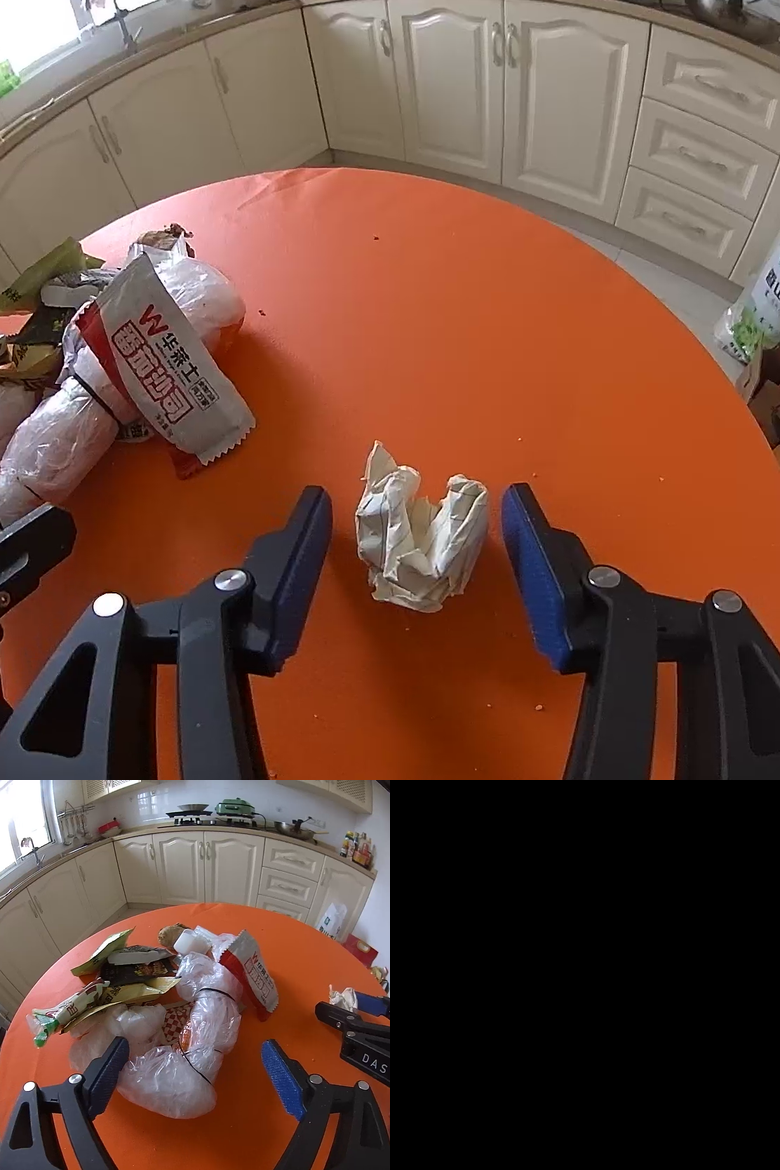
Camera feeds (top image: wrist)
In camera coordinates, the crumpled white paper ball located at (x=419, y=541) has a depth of 10.9 centimetres.
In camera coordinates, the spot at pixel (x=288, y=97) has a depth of 143.6 centimetres.
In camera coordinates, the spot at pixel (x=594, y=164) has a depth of 109.4 centimetres.
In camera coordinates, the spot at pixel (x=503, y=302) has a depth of 18.1 centimetres.
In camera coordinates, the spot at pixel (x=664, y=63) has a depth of 69.7 centimetres.
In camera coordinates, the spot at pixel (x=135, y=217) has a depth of 28.6 centimetres.
